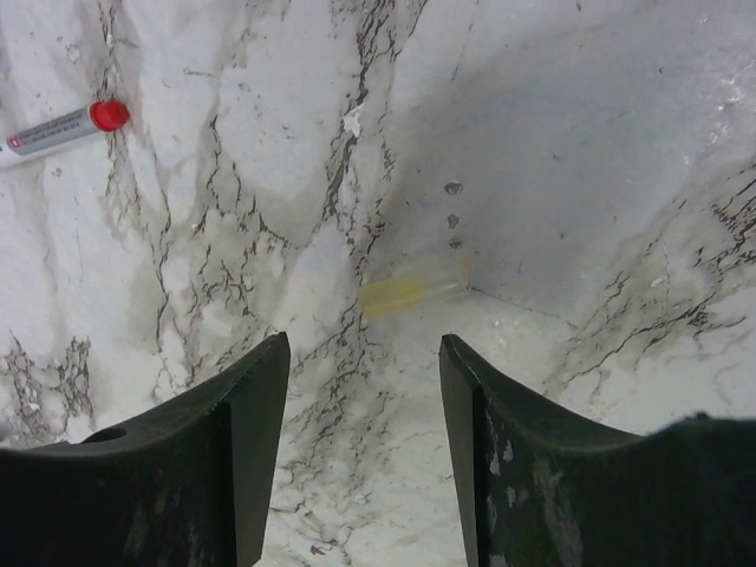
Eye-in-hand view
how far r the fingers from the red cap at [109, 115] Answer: 0.122 m
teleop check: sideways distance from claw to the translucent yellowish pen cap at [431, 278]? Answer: right 0.023 m
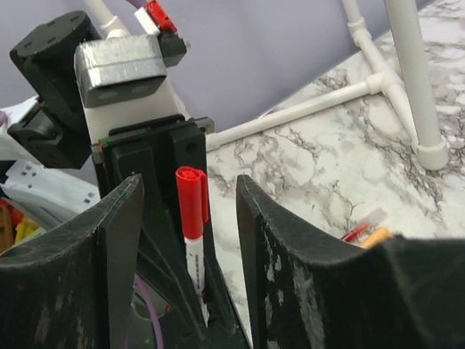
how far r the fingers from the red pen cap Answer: 0.016 m
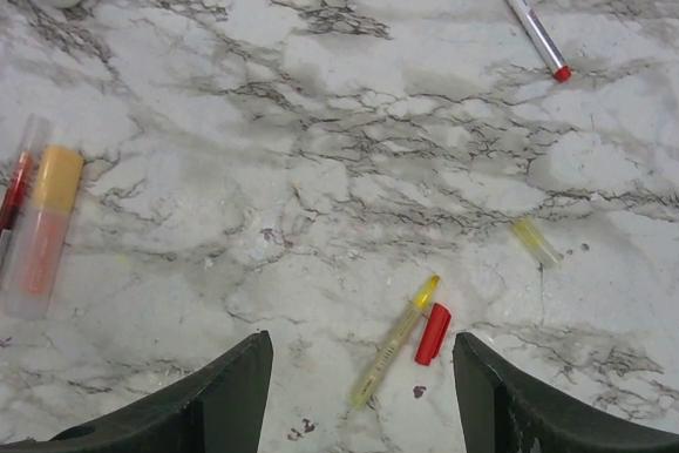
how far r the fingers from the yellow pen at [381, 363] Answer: 0.163 m
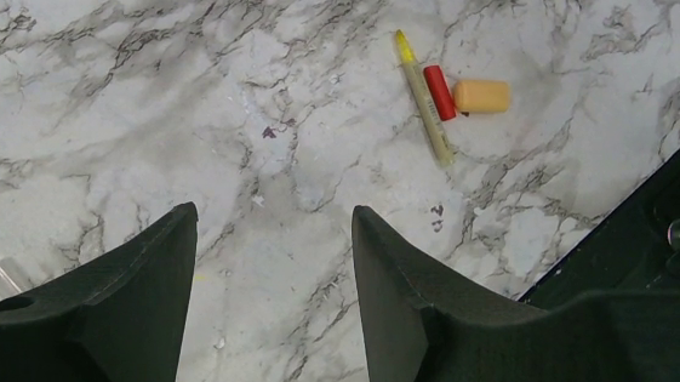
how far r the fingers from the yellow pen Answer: 0.226 m
